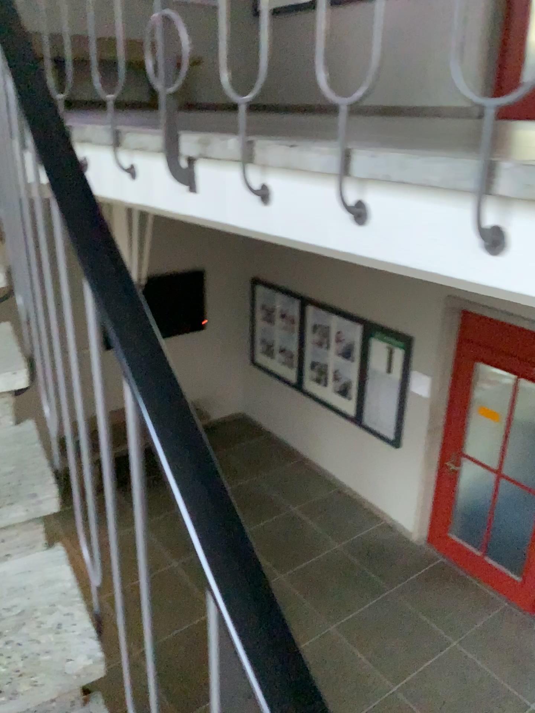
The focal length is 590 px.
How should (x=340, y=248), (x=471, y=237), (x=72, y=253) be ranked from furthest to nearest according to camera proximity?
(x=340, y=248) → (x=471, y=237) → (x=72, y=253)

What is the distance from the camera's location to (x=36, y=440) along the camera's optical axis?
4.59 feet

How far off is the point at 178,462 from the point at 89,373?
0.37 m

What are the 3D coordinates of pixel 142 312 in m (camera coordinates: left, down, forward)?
(0.13, -0.04, 0.63)

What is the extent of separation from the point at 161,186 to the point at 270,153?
54 cm

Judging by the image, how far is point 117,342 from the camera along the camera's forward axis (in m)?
0.62

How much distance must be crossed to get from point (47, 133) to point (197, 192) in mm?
666

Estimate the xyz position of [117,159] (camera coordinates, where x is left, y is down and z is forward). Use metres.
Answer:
(0.45, -0.58, 1.81)

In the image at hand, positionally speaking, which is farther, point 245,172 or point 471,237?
point 245,172

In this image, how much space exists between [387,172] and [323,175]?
17cm

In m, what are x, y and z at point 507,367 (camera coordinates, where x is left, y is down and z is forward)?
(-1.88, 0.15, 4.65)

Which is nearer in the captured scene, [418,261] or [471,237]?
[471,237]

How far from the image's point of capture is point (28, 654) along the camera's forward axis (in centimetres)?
107

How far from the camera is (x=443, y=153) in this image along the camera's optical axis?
103 cm

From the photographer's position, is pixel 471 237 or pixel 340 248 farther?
pixel 340 248

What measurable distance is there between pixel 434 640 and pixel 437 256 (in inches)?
180

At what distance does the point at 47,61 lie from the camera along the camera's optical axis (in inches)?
72.8

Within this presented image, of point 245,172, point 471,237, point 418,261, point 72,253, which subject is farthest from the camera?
point 245,172

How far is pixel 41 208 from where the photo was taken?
3.77 ft

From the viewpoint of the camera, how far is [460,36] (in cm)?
415

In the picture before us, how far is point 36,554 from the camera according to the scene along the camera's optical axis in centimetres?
127

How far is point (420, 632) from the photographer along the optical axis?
4844 millimetres

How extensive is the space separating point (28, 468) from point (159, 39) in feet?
3.48
